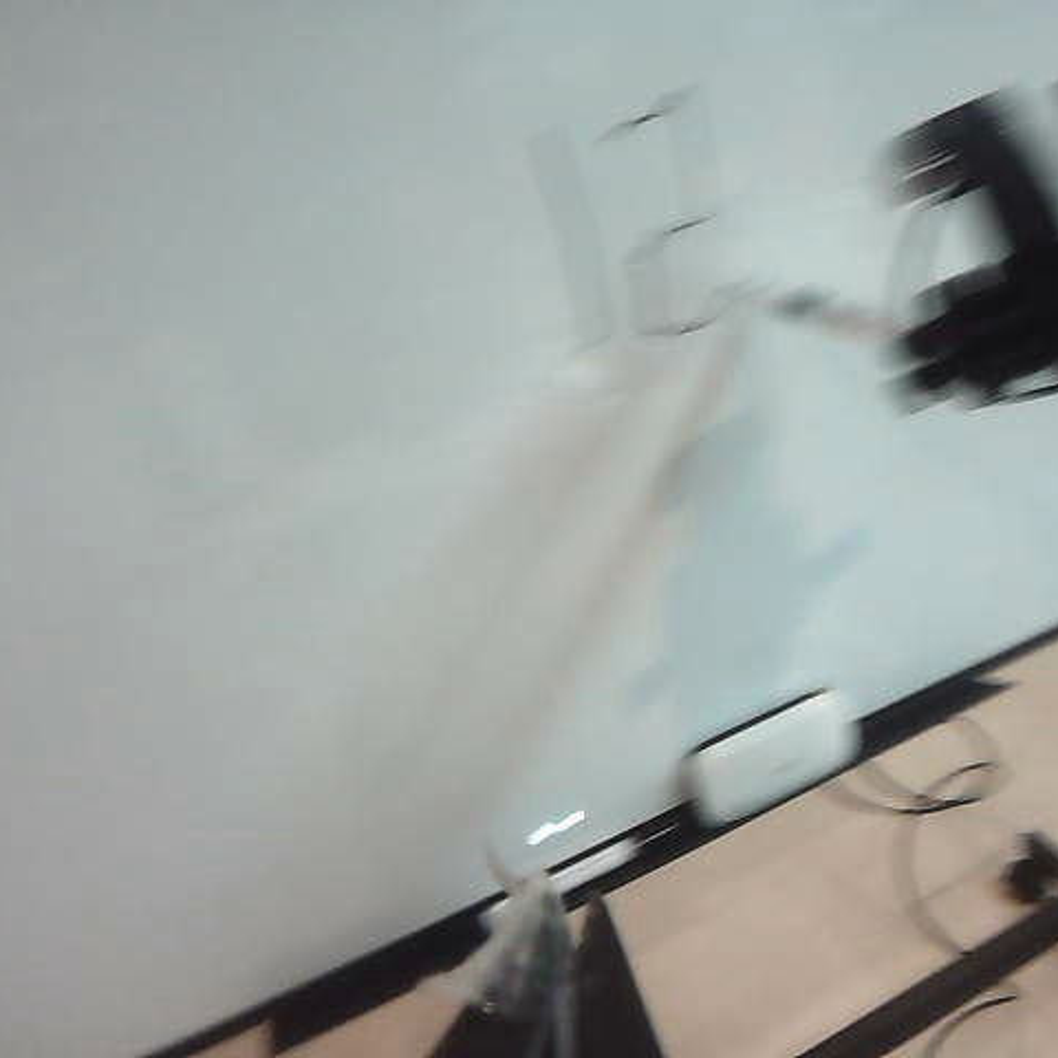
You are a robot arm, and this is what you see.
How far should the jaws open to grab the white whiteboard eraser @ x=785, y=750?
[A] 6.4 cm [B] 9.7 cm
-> [A] 6.4 cm
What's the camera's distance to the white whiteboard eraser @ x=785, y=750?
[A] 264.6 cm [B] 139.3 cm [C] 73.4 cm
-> [C] 73.4 cm
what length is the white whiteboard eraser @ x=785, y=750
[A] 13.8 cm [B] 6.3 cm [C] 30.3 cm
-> [A] 13.8 cm
